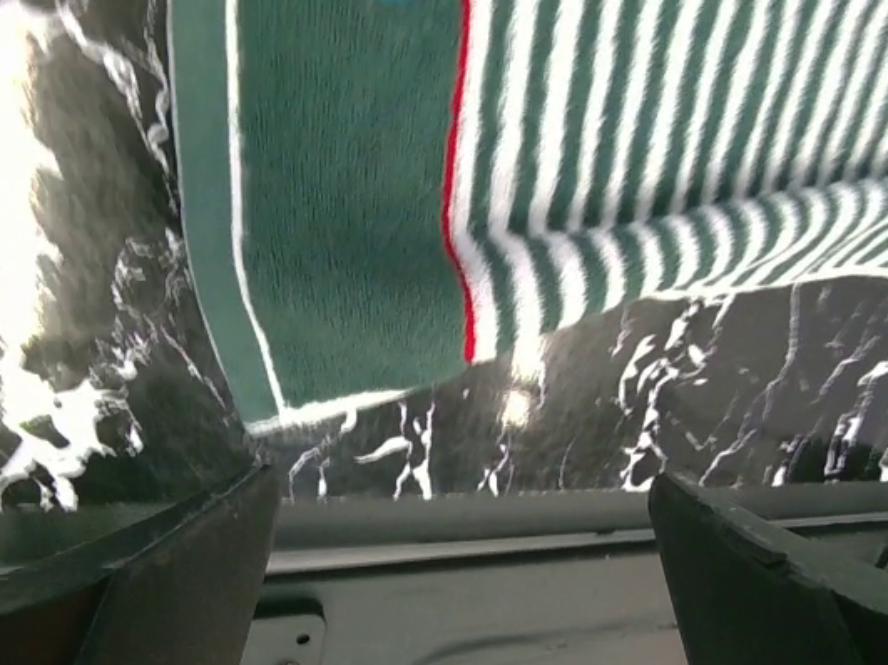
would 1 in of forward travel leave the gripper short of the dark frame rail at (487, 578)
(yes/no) yes
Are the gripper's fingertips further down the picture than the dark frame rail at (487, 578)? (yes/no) no
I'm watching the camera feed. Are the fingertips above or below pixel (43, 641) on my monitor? above
